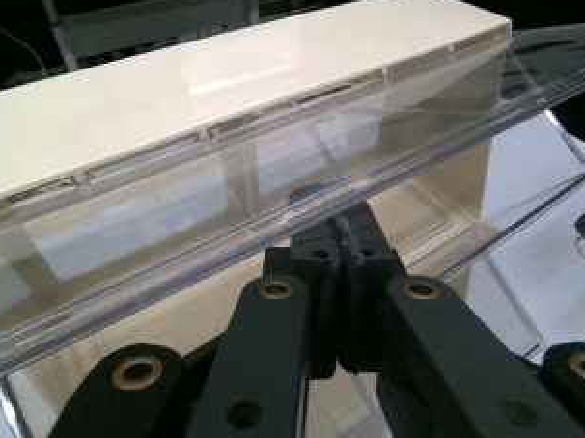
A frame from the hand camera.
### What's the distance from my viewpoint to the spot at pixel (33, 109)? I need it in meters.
0.156 m

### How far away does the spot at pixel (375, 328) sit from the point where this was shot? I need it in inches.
3.3 in

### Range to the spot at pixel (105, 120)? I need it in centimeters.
15.1 cm

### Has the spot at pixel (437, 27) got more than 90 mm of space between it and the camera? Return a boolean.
true

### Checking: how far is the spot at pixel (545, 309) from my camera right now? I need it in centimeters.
38.0 cm

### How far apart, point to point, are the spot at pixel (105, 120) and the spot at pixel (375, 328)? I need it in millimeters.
123 mm

